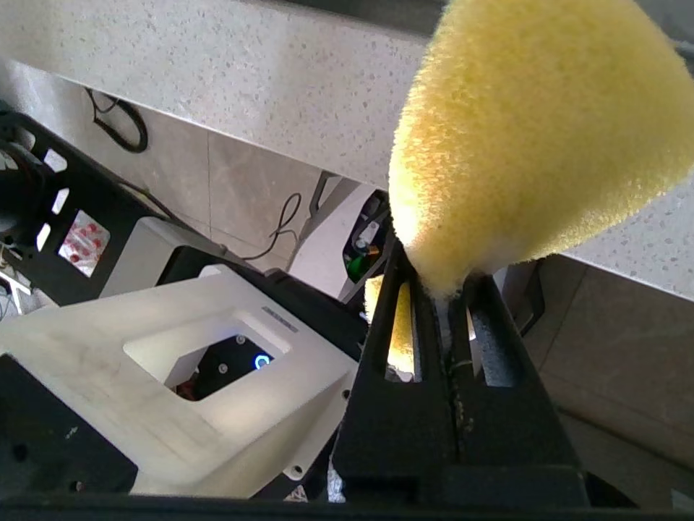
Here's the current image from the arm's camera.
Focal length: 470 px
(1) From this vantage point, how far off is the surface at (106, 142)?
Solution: The distance between the lens and the surface at (106, 142) is 180.6 cm.
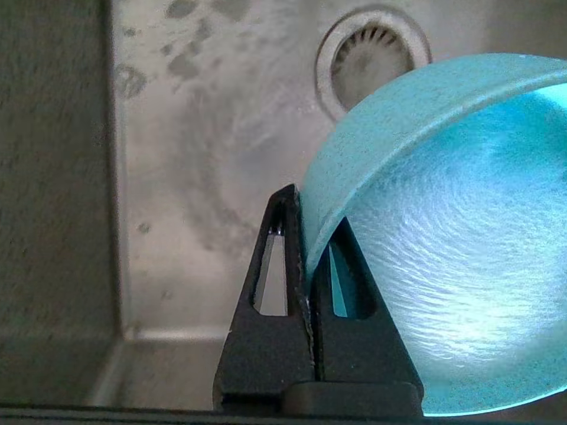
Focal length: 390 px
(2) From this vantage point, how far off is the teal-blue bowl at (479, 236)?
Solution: The distance between the lens and the teal-blue bowl at (479, 236) is 17.6 cm.
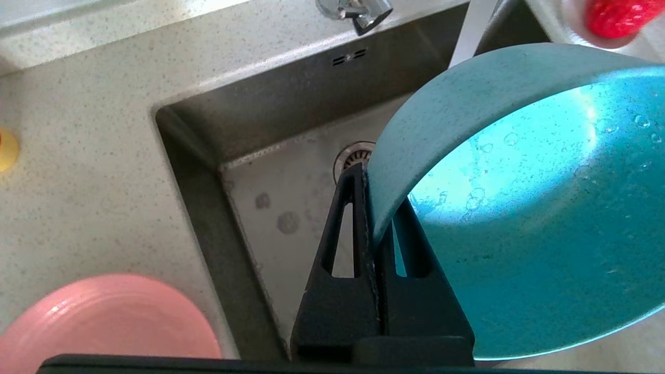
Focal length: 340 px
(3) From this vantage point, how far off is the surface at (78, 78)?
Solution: The distance between the lens and the surface at (78, 78) is 38.1 cm.
